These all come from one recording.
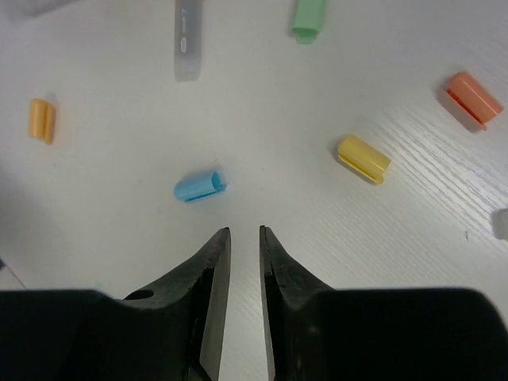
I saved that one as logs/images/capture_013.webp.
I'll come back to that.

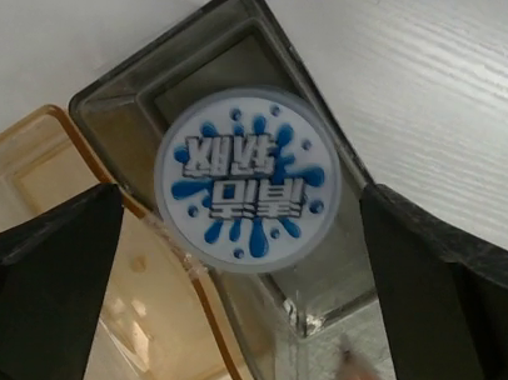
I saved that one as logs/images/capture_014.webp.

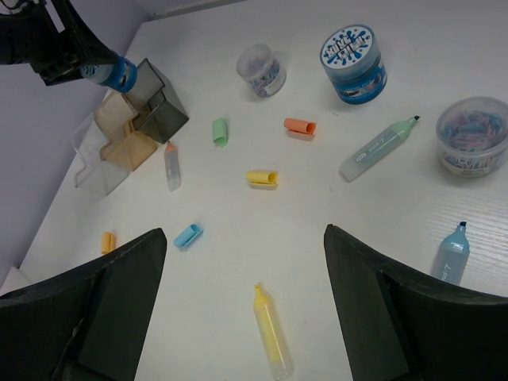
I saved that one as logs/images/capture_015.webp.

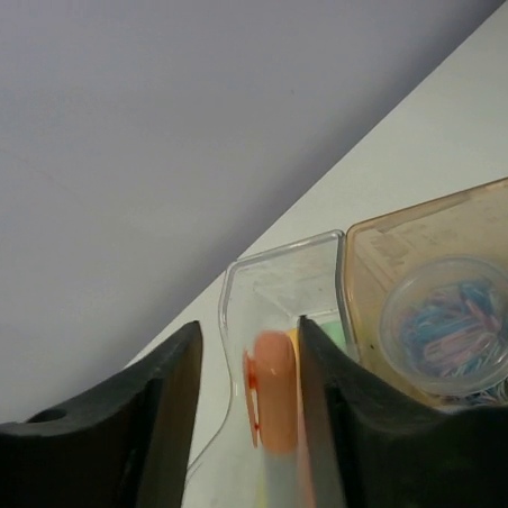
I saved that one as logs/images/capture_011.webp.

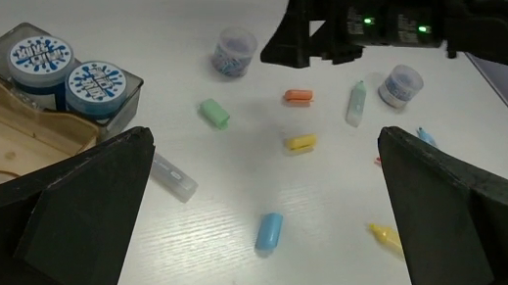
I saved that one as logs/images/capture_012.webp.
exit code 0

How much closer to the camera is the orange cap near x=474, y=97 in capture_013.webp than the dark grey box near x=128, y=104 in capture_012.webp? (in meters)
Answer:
0.222
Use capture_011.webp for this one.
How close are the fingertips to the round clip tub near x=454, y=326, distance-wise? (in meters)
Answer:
0.086
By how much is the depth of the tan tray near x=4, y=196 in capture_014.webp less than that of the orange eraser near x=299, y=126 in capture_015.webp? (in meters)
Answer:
0.179
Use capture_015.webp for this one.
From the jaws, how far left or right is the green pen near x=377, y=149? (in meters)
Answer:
right by 0.144
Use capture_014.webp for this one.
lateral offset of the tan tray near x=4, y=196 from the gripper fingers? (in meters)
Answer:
left by 0.117
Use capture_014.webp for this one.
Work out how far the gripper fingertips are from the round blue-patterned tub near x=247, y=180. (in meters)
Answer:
0.014
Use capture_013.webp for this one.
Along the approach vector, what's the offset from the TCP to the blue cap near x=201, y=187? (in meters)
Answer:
0.099
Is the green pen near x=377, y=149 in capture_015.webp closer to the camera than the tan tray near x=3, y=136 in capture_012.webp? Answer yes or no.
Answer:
yes
